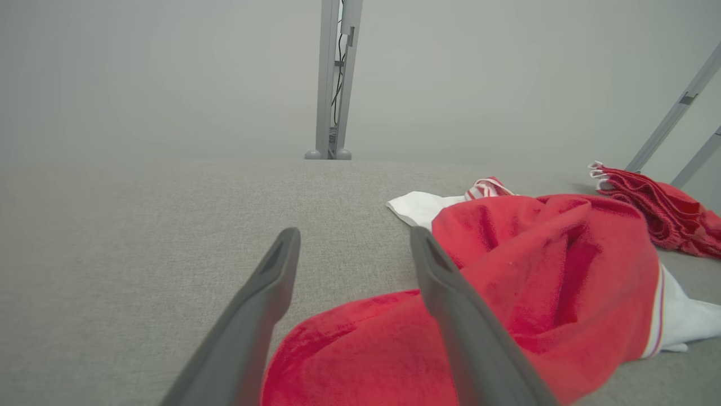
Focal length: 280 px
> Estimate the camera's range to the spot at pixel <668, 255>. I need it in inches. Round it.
12 in
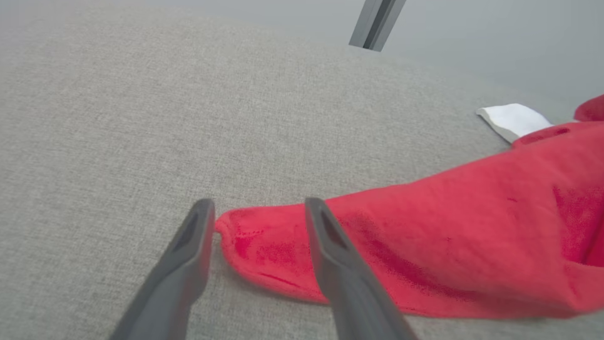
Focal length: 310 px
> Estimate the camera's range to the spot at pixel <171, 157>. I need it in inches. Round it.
6 in
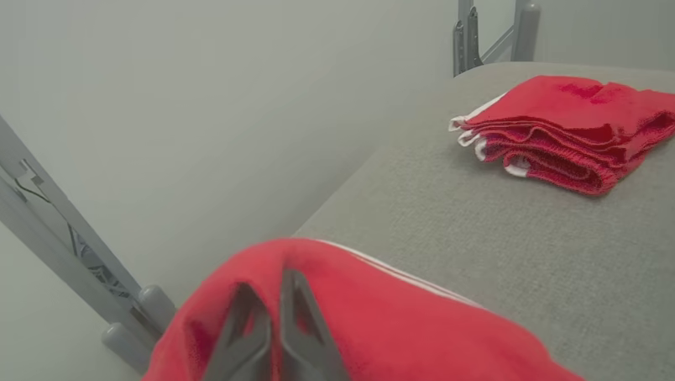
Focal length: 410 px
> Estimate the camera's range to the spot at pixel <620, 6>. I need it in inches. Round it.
37 in
